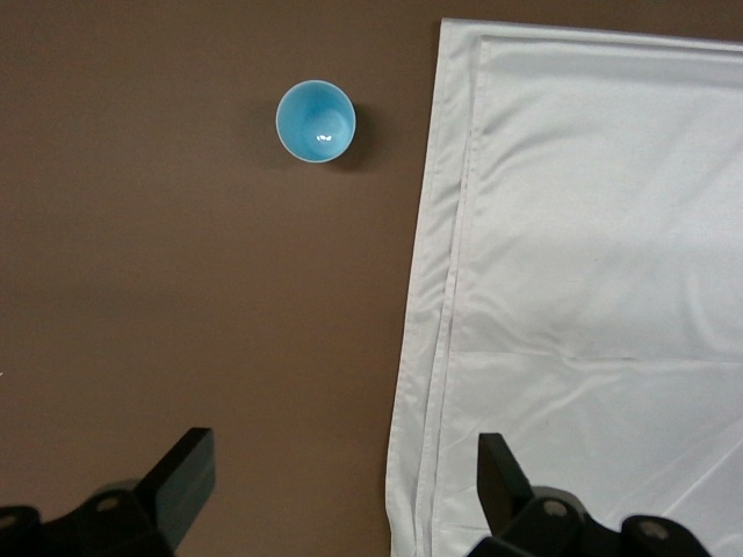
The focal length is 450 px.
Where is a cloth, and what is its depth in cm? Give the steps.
Pixel: (574, 318)
Edge pixels: (564, 29), (564, 489)
Span in the image = 489 - 29 = 460 px
True span ≈ 55.6 cm
Depth = focal length * true span / span in the image = 450 * 55.6 / 460 = 54.4 cm
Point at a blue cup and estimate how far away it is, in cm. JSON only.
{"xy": [316, 116], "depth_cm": 50.6}
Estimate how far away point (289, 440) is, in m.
0.585
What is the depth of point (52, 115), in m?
0.517
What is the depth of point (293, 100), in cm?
44.5
